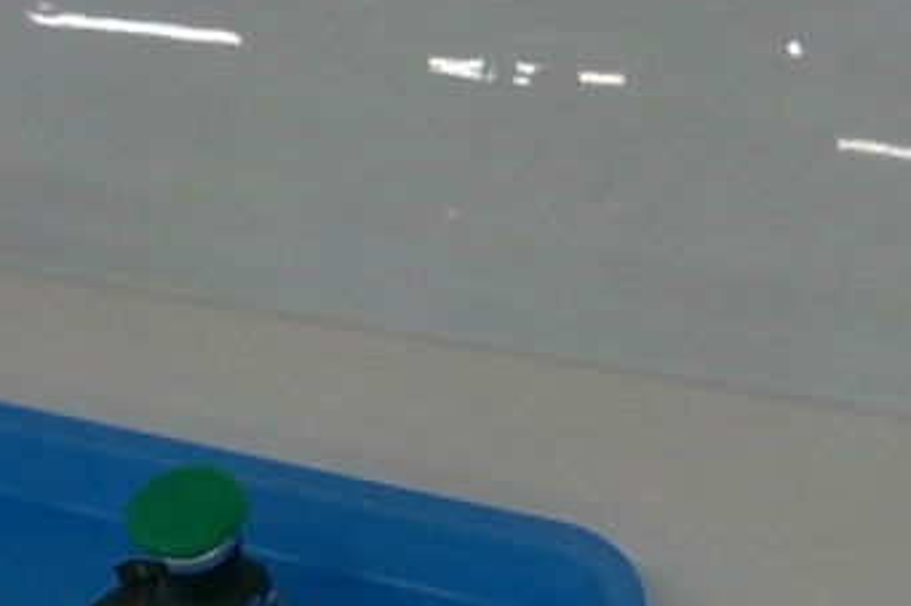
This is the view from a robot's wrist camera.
- If you cut the photo in half but wanted to keep the green button at (185, 513), which half would you throw away, right or left?
- Right
- If the image were rotated a full 360 degrees, which side would the green button at (185, 513) be on, left or right?
- Left
